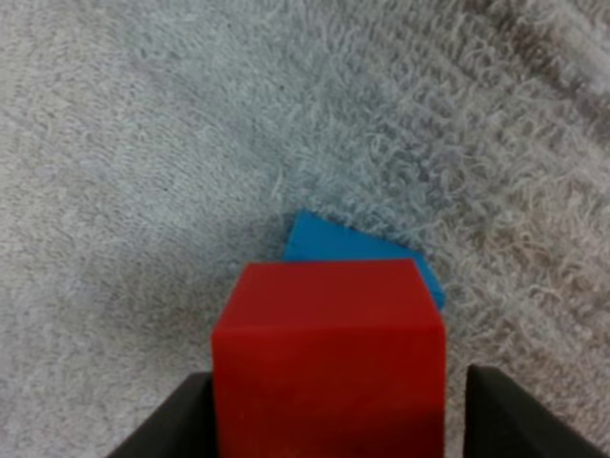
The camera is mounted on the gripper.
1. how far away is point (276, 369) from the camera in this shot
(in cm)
10.1 centimeters
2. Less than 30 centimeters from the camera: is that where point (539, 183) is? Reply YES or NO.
YES
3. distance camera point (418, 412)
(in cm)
10.1 centimeters
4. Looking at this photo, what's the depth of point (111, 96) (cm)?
16.0 centimeters
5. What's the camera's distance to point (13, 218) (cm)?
17.2 centimeters
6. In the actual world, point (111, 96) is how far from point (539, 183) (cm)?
12.2 centimeters
